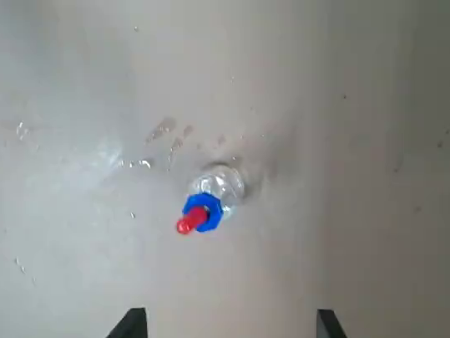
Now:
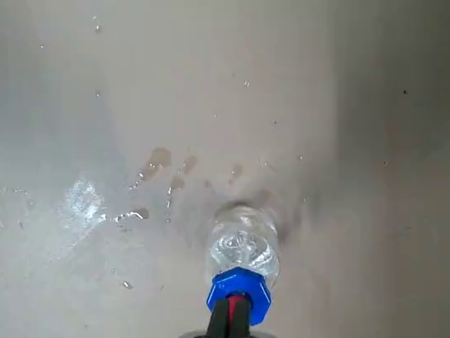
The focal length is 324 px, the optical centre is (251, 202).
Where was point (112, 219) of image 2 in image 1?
[128, 165]
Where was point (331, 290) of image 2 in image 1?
[282, 237]
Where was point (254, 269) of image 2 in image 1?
[215, 196]
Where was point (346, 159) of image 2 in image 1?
[300, 139]
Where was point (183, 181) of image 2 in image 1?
[181, 143]
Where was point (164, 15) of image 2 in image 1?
[181, 22]
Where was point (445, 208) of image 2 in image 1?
[371, 184]
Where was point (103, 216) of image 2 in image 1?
[121, 161]
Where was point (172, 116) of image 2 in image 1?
[179, 94]
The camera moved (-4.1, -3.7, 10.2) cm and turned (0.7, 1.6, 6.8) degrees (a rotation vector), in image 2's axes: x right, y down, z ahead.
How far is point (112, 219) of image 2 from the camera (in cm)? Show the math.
Same point in image 1: (128, 165)
Lens distortion: small
With the camera's turn undone = (128, 165) rotated by (-0.7, -1.6, -6.8) degrees = (114, 184)
Disparity in y = 184 − 219 = -35 px
Pixels from centre = 184 − 202 = -18 px
Depth = (focal length × move down − pixels from centre × move ahead) / disparity = (324 × (-3.7) − (-18) × 10.2) / (-35) = (-1198.8 − (-183.6)) / (-35) = -1015.2 / (-35) = 29.0 cm
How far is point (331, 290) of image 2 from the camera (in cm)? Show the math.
Same point in image 1: (282, 237)
Lens distortion: small
With the camera's turn undone = (282, 237) rotated by (-0.7, -1.6, -6.8) degrees = (277, 238)
Disparity in x = 277 − 331 = -54 px
Pixels from centre = 277 − 251 = 26 px
Depth = (focal length × move right − pixels from centre × move ahead) / disparity = (324 × (-4.1) − 26 × 10.2) / (-54) = (-1328.4 − 265.2) / (-54) = -1593.6 / (-54) = 29.5 cm
